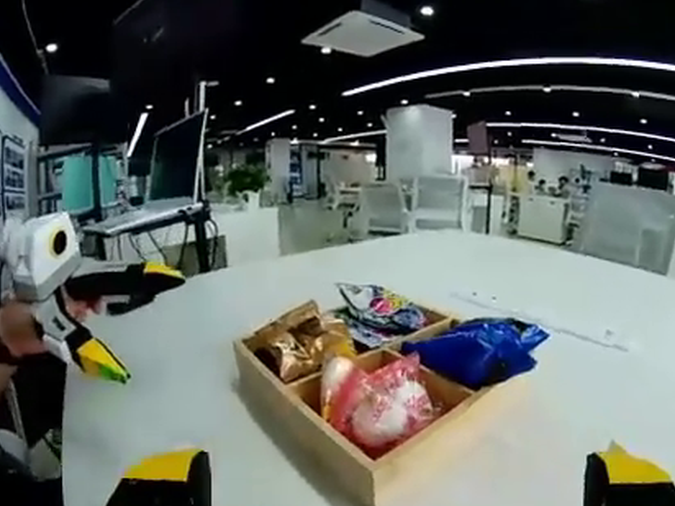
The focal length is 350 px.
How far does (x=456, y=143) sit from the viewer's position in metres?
5.57

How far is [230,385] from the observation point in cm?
31.8

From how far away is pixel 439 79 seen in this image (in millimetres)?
4810

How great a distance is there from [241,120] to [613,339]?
21.802 ft

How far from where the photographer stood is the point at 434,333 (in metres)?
0.33

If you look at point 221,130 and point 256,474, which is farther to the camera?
point 221,130

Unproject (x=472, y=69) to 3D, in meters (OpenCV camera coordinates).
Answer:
(1.789, -2.733, 4.210)

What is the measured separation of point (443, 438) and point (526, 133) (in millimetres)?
6232

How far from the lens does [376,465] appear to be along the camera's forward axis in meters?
0.16

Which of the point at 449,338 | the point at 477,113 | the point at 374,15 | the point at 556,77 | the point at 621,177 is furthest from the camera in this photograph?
the point at 477,113

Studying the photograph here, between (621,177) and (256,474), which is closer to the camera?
(256,474)

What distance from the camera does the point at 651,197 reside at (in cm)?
84.1

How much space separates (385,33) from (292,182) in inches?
127.91

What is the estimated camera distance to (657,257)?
776 millimetres

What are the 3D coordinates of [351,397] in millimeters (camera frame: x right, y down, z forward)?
(7, 93, 209)

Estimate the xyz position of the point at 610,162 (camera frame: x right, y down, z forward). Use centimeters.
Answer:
(442.4, -173.2, 432.1)

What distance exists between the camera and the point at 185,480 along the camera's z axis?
0.07m

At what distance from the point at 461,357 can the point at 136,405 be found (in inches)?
12.24

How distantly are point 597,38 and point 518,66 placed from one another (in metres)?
1.47

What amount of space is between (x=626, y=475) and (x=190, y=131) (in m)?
0.97

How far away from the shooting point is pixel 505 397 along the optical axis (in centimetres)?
24.0

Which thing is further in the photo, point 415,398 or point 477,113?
point 477,113

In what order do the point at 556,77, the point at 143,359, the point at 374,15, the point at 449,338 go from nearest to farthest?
the point at 449,338 → the point at 143,359 → the point at 374,15 → the point at 556,77
